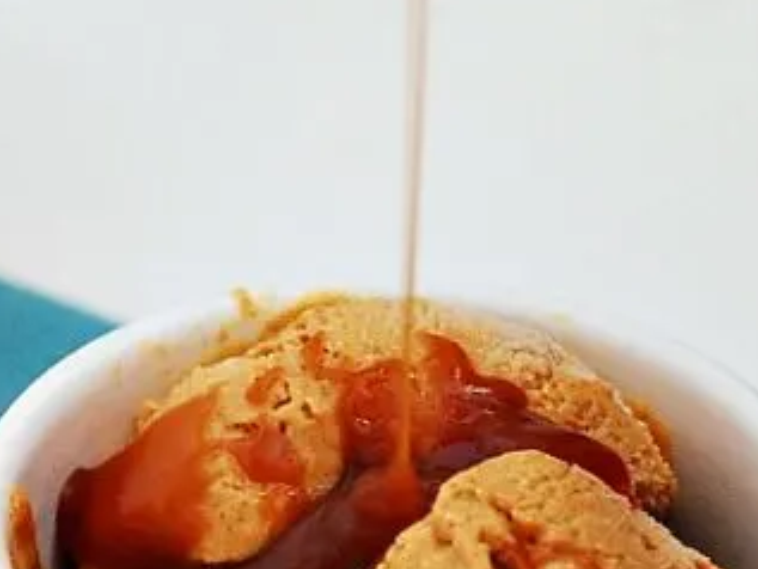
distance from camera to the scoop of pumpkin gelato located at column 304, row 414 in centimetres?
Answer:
45.4 cm
